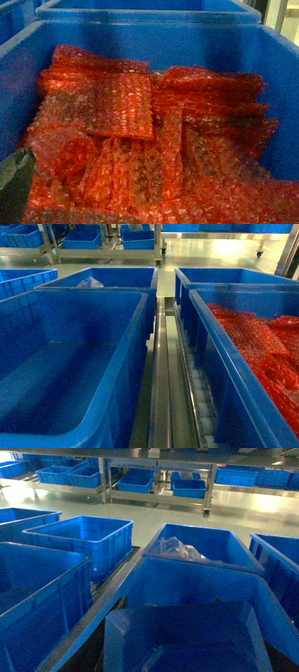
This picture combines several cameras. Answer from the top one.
[INFO] gripper advance needed to reach the red bags at x=148, y=159 (cm): 18
